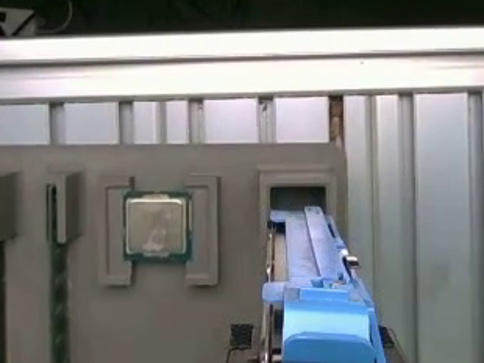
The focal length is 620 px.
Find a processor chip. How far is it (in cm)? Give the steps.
Position in the image: (156, 222)
Edge pixels: (157, 193), (157, 260)
Apparent size = 260 − 193 = 67 px
Physical size ≈ 3.6 cm
Distance = focal length × physical size / apparent size = 620 × 3.6 / 67 = 33.3 cm
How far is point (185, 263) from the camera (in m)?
0.34
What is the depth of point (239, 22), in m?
1.19
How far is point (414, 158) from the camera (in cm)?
35.4
